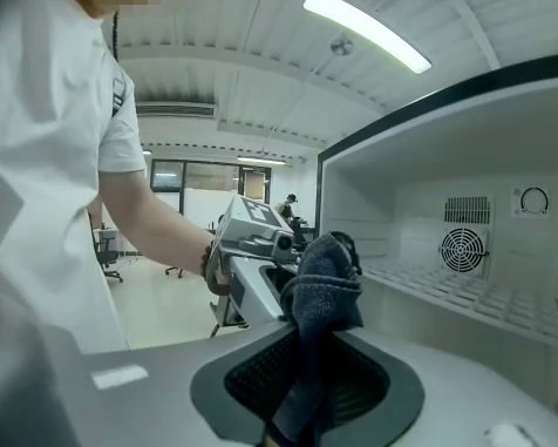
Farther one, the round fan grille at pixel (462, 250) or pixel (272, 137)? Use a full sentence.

Between the round fan grille at pixel (462, 250) and pixel (272, 137), the one lying at greater depth is pixel (272, 137).

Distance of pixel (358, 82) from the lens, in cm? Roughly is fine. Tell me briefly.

Looking through the camera, pixel (358, 82) is about 191 cm away.

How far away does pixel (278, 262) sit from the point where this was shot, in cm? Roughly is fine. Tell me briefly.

Pixel (278, 262) is at a depth of 19 cm.

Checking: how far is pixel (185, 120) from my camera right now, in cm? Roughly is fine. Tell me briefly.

Looking through the camera, pixel (185, 120) is about 264 cm away.

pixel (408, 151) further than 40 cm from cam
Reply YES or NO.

NO

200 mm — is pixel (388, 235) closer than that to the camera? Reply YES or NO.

NO

